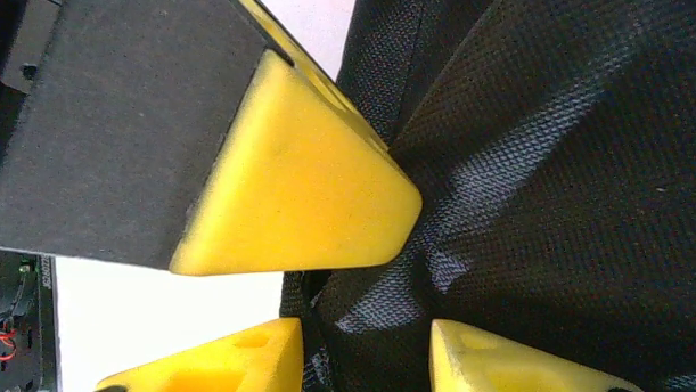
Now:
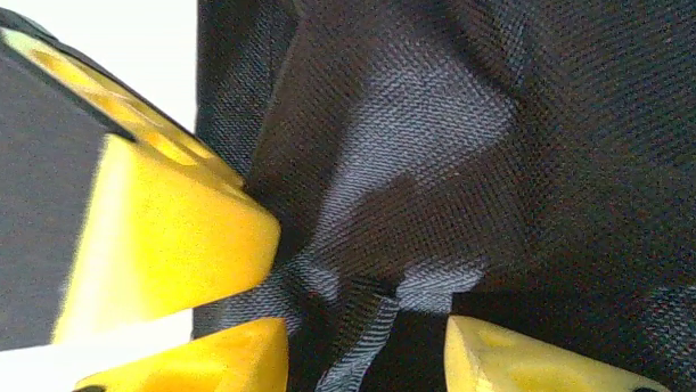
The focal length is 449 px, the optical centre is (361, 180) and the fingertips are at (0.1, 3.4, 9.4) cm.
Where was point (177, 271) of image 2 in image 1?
[304, 226]
